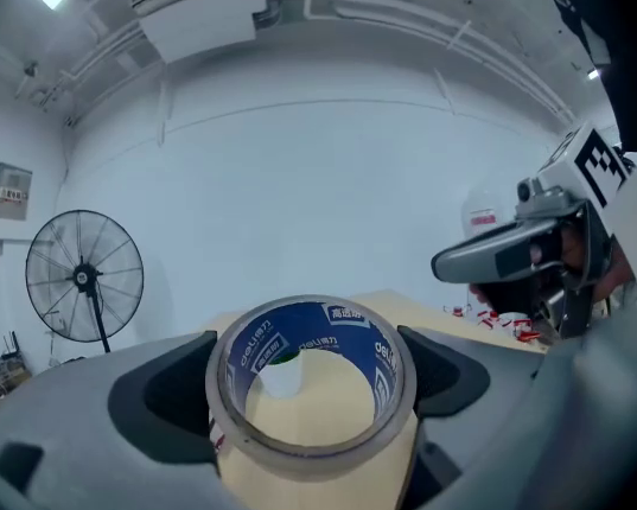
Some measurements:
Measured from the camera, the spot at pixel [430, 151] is 118 centimetres away.
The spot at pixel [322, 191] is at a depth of 110 centimetres.
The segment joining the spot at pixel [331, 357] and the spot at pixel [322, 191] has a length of 94 centimetres.
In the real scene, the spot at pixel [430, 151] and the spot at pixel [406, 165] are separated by 30 centimetres, point to point.
